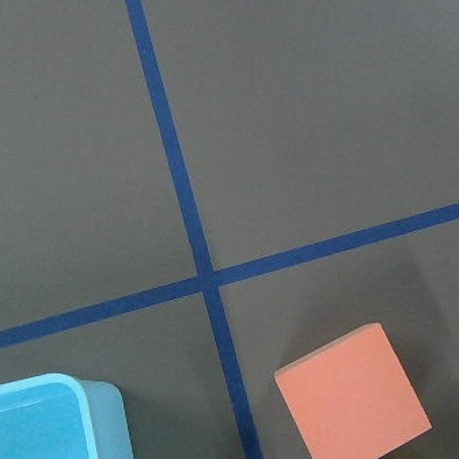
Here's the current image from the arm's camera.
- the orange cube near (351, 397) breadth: 6cm
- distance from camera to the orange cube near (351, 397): 33cm
